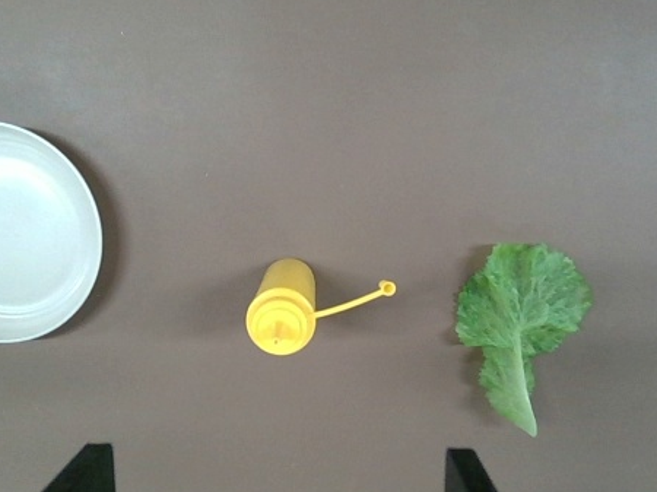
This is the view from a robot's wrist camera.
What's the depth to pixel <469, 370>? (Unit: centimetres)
53.7 cm from the camera.
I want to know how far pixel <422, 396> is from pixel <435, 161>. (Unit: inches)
My estimate is 8.8 in.
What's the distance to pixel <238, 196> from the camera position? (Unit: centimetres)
Somewhere near 51.2 cm.
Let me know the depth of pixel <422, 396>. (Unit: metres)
Roughly 0.541 m.
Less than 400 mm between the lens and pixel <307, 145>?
no
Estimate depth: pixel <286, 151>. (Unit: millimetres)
505 mm.
